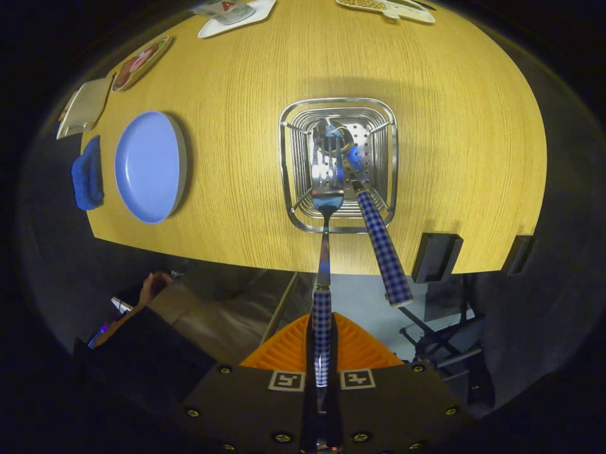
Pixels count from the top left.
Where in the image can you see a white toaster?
I don't see the white toaster anywhere in the frame.

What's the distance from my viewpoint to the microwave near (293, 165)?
I don't see any microwave in this image.

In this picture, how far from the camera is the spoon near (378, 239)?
111 millimetres.

